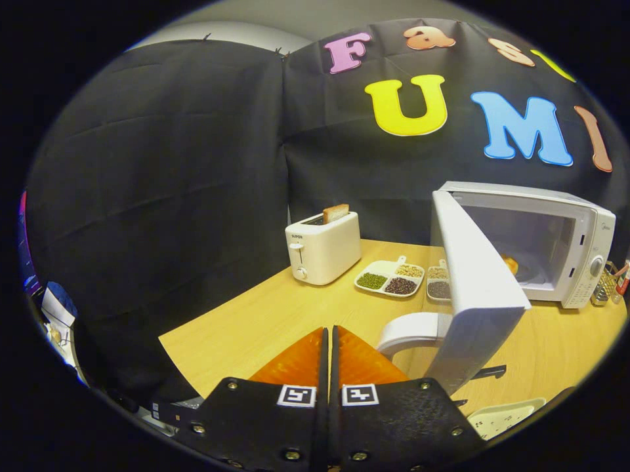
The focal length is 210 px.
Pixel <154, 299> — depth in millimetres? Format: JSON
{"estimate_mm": 553}
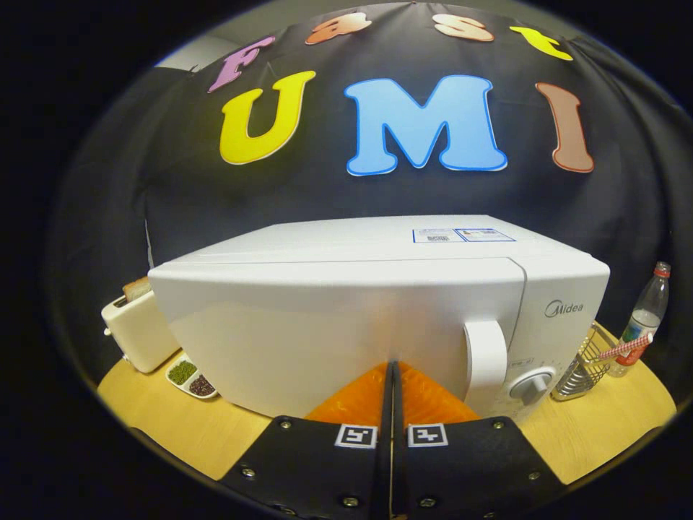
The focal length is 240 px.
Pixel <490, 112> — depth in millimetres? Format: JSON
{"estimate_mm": 342}
